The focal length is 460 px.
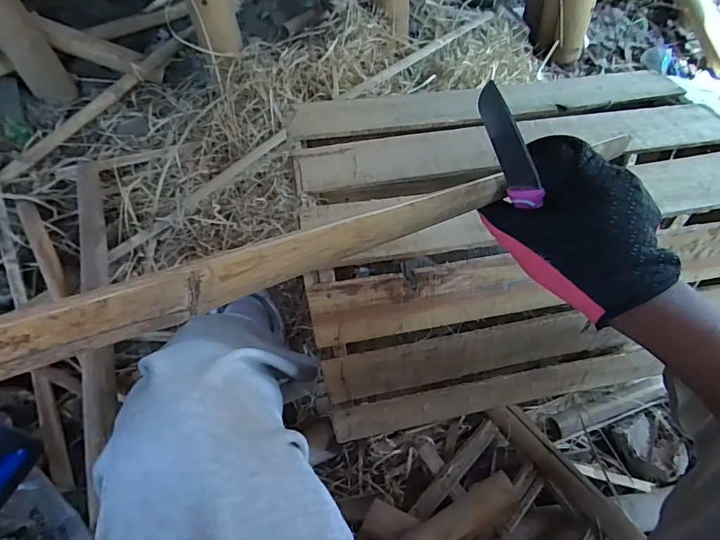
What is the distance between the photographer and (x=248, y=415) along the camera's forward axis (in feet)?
1.08

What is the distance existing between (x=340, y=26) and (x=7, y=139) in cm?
82.5

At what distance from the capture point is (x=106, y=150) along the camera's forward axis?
1.18m

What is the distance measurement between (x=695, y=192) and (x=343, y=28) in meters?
0.89

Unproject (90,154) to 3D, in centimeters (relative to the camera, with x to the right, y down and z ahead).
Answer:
(-63.3, -27.5, 117.3)

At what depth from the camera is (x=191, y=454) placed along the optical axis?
0.29 meters

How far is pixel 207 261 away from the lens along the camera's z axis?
0.17 metres

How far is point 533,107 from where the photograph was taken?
2.115 feet

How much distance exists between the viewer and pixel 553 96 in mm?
654

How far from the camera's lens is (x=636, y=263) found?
28.3cm

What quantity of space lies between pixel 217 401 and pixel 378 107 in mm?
472

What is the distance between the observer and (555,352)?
1.979 ft

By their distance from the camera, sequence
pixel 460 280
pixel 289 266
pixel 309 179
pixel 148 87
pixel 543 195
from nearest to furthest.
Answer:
pixel 289 266 < pixel 543 195 < pixel 460 280 < pixel 309 179 < pixel 148 87

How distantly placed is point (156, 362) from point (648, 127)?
639mm

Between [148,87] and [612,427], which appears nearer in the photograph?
[612,427]

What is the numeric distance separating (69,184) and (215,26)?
19.14 inches

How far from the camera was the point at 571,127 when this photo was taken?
0.58 meters

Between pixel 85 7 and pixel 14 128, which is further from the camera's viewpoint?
pixel 85 7

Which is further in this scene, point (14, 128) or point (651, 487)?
point (14, 128)

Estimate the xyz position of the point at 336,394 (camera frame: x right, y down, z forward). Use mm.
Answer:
(-27, 153, 578)

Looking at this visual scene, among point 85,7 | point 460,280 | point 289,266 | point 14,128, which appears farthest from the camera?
point 85,7

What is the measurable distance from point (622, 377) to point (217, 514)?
0.64m

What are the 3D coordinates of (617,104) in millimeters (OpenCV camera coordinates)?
(371, -238, 636)
